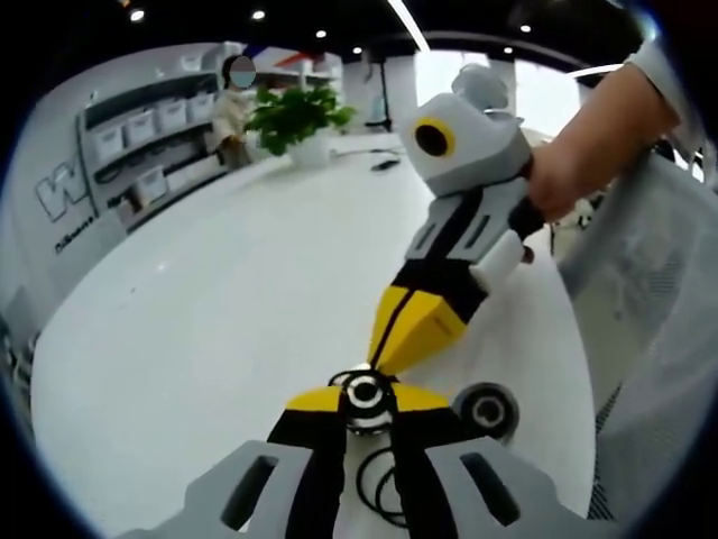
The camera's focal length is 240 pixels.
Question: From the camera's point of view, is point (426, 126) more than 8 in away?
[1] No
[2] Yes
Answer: 1

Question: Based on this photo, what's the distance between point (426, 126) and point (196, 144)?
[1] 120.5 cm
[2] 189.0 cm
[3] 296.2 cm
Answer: 3

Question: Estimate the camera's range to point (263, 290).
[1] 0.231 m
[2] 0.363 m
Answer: 1

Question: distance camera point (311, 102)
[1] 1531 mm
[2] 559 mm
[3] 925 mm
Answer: 2

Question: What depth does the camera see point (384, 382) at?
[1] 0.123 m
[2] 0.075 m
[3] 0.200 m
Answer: 1

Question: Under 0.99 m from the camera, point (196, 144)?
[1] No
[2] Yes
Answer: 1

